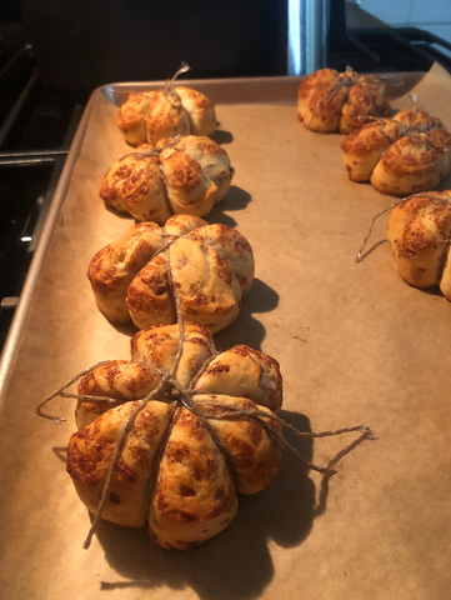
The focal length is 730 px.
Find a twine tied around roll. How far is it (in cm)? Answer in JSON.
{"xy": [186, 401], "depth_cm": 31.4}
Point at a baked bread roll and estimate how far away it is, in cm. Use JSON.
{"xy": [178, 438], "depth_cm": 30.3}
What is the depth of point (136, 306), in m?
0.39
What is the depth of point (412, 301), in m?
0.43
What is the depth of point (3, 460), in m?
0.33
